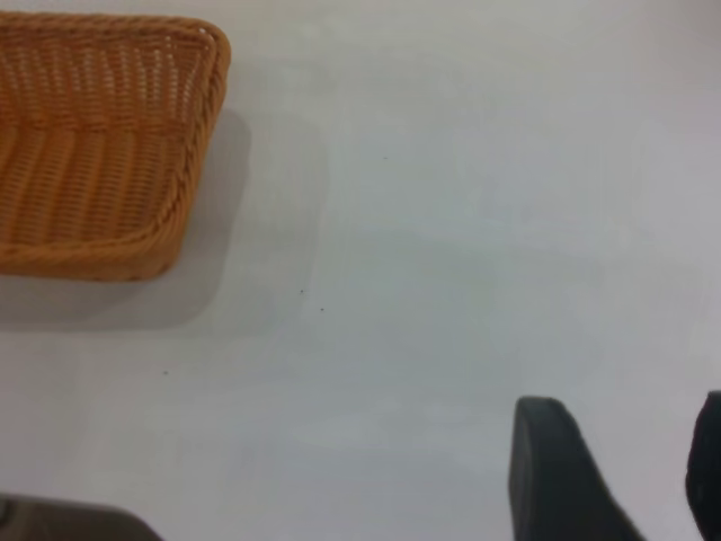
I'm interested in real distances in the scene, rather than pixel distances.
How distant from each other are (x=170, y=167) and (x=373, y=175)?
0.15 metres

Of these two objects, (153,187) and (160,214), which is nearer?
(160,214)

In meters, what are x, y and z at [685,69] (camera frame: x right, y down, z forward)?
(0.288, -0.180, 0.602)

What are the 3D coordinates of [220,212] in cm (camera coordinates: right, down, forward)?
(-10.0, -4.8, 51.1)

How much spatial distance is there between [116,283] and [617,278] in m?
0.35

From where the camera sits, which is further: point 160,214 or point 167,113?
point 167,113

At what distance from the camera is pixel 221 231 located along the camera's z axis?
0.50 m

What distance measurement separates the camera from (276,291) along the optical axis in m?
0.48

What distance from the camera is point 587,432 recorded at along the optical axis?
1.413 ft

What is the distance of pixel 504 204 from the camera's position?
0.52 meters

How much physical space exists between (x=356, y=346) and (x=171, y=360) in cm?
12.1

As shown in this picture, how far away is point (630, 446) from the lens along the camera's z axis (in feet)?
1.40

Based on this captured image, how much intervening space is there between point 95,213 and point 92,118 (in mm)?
86

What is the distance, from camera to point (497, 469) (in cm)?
41.7

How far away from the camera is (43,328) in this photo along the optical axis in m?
0.46

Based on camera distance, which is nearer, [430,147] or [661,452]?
[661,452]

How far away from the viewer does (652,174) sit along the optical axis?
1.772 feet

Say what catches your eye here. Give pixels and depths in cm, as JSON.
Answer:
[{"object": "yellow basket", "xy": [101, 135], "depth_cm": 52.9}]
